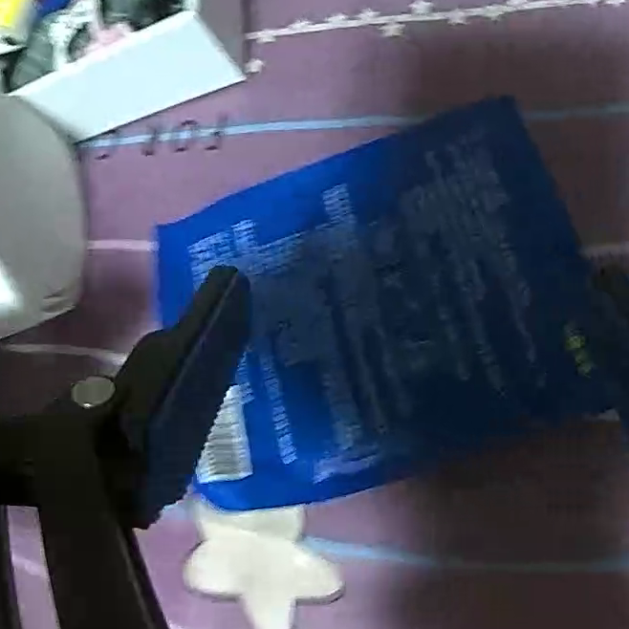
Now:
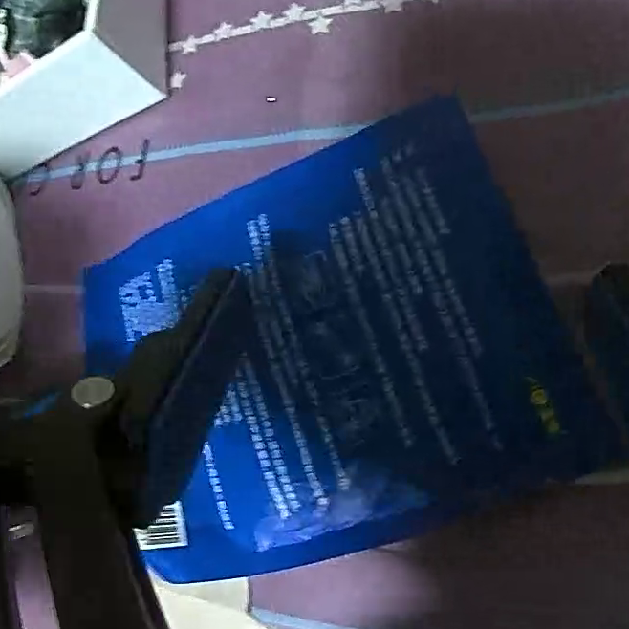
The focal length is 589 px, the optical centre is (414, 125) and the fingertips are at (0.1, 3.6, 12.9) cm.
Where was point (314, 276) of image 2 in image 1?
[386, 237]
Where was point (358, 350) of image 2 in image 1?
[424, 299]
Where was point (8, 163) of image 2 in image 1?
[79, 127]
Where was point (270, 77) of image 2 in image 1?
[345, 70]
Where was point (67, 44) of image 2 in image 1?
[166, 21]
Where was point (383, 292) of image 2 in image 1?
[449, 251]
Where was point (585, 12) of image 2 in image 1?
[619, 37]
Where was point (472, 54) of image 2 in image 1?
[523, 65]
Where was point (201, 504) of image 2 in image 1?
[264, 439]
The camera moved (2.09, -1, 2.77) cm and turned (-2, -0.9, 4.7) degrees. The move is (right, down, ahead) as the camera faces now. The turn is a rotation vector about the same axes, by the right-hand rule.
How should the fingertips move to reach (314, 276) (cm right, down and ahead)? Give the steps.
Same point in image 1: (386, 237)
Lens distortion: small
Corrected for the turn = (386, 237) rotated by (2, 0.9, -4.7) degrees = (404, 217)
Shift in x = 404 − 314 = 90 px
Pixels from centre = 404 − 414 = -10 px
Depth = (focal length × move right − pixels from centre × move ahead) / shift = (589 × 2.09 − (-10) × 2.77) / 90 = (1231.01 − (-27.7)) / 90 = 1258.71 / 90 = 14.0 cm
Right of the camera ≈ -2.5 cm
Down from the camera ≈ 3.7 cm
Offset = (right, down, depth) − fingertips = (-2.5, 3.7, 14.0) − (0.1, 3.6, 12.9) = (-2.6, 0.1, 1.1) cm
Between the fingers? maybe
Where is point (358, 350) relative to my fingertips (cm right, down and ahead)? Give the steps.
Same point in image 1: (424, 299)
Lens distortion: significant, but it mostly cancels in the depth
Corrected for the turn = (424, 299) rotated by (2, 0.9, -4.7) degrees = (446, 275)
Shift in x = 446 − 358 = 88 px
Pixels from centre = 446 − 414 = 32 px
Depth = (focal length × move right − pixels from centre × move ahead) / shift = (589 × 2.09 − 32 × 2.77) / 88 = (1231.01 − 88.64) / 88 = 1142.37 / 88 = 13.0 cm
Right of the camera ≈ -1.3 cm
Down from the camera ≈ 5.2 cm
Offset = (right, down, depth) − fingertips = (-1.3, 5.2, 13.0) − (0.1, 3.6, 12.9) = (-1.4, 1.6, 0.1) cm
Between the fingers? maybe
